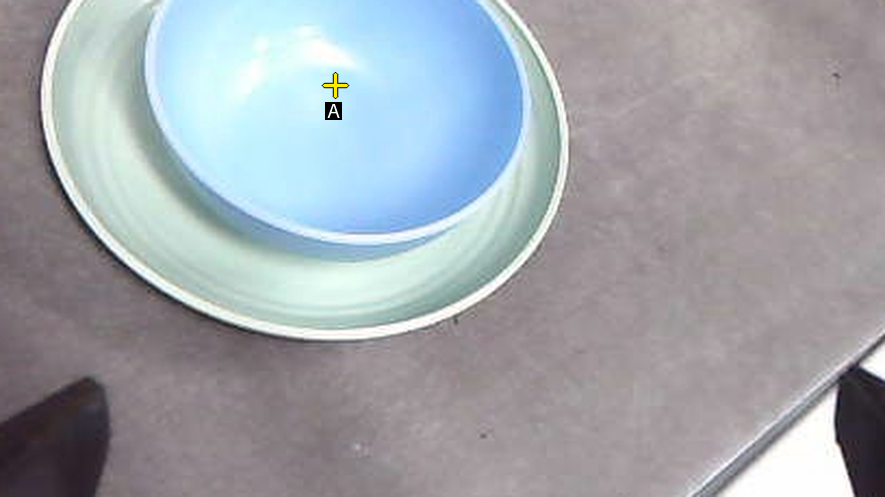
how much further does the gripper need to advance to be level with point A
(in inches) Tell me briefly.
Point A: 11.4 inches.
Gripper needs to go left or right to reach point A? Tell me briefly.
My answer: left.
